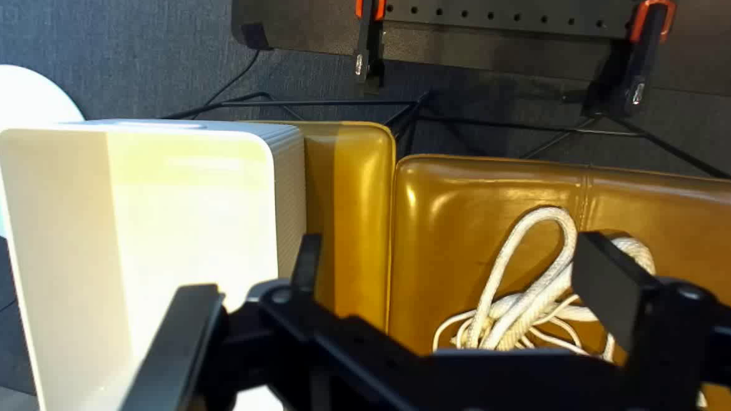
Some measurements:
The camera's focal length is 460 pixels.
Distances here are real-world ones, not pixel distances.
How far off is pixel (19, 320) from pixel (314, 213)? about 165.6 cm
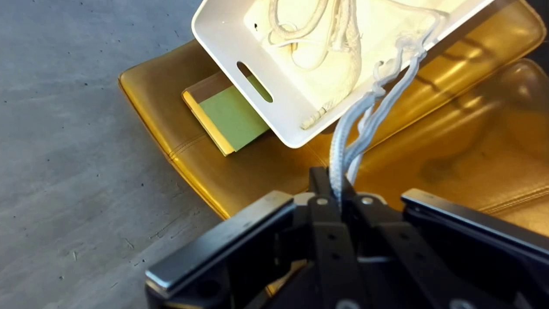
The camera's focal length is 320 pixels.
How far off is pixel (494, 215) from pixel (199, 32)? about 62.4 cm
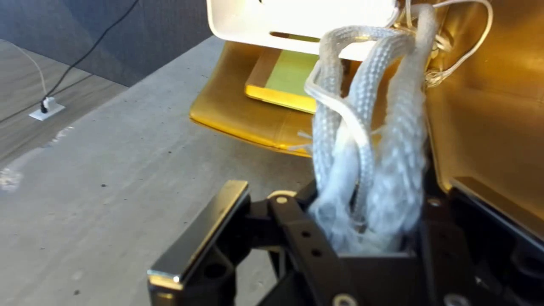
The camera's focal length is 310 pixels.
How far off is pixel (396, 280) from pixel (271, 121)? about 45.4 cm
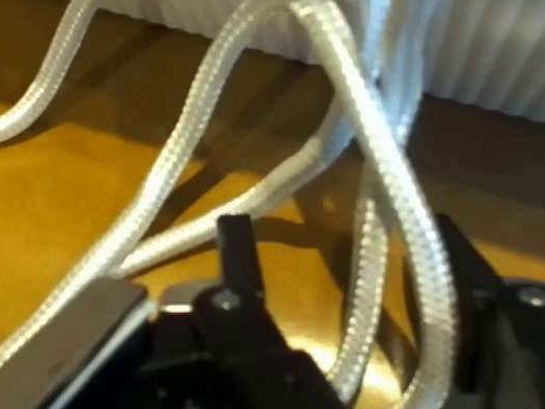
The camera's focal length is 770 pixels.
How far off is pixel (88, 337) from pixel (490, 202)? about 12.4 cm
